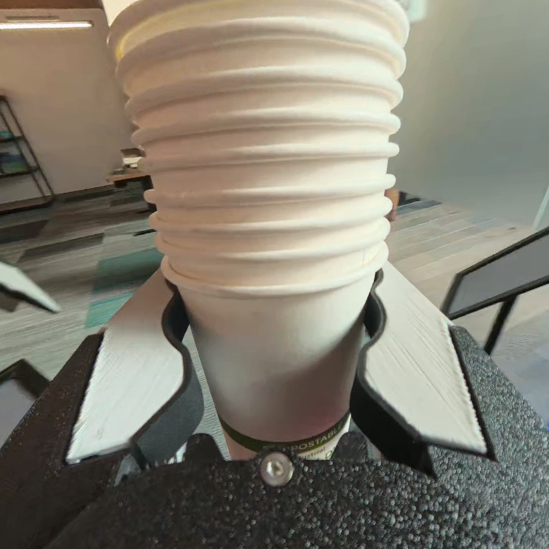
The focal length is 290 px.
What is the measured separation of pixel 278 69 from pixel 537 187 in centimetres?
112.8

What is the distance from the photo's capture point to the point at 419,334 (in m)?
0.085

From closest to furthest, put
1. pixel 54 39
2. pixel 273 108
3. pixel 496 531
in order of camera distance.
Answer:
pixel 496 531 → pixel 273 108 → pixel 54 39

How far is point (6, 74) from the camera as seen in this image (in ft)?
16.367

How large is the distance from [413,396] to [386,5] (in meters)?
0.092

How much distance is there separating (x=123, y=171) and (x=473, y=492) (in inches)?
163.38

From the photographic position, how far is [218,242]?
0.080 m

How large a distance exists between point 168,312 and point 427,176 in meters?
1.345

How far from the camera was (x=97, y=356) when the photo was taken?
0.257 feet

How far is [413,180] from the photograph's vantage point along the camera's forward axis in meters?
1.267

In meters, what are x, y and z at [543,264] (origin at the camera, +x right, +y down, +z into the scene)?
(0.518, -0.017, 0.551)

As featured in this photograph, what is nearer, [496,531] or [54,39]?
[496,531]

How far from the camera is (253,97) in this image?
66 millimetres

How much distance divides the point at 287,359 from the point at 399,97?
8.5 centimetres

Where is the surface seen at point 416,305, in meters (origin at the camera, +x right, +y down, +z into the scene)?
(0.048, 0.011, 0.098)

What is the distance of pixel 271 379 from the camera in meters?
0.097

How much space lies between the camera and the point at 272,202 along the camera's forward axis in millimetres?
73

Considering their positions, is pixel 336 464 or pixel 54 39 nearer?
pixel 336 464

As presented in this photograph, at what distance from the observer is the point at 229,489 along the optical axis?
48 millimetres

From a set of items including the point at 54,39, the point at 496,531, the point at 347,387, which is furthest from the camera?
the point at 54,39

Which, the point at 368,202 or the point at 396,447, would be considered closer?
the point at 396,447

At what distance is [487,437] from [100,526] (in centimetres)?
7.3

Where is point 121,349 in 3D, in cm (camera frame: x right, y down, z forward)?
(-4.2, 2.1, 8.1)
